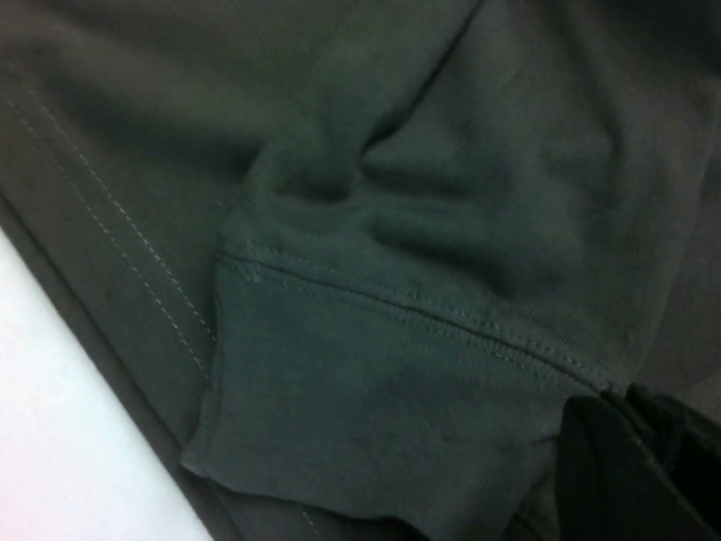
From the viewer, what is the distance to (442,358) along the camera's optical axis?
16.2 cm

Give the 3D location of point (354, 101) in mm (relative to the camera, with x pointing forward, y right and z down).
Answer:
(174, -2, -43)

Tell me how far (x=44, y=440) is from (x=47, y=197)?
0.199 feet

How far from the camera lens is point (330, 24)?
0.599 ft

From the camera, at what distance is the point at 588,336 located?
16.6 cm

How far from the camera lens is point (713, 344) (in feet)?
0.568

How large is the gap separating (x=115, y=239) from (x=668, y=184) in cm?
14.1

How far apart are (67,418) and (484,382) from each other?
0.102 metres

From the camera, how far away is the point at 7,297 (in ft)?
0.562

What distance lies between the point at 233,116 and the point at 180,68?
0.018 m

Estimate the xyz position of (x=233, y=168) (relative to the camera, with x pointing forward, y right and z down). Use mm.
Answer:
(176, -33, -26)

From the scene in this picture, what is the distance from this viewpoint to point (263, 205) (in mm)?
169

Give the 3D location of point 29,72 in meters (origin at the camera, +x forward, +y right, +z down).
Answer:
(0.174, -0.084, -0.050)

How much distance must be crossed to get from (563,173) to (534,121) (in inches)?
0.62

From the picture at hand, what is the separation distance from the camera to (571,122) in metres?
0.177

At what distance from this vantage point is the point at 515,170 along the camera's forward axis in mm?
172

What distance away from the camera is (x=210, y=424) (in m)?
0.164

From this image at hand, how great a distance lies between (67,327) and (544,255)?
120 millimetres
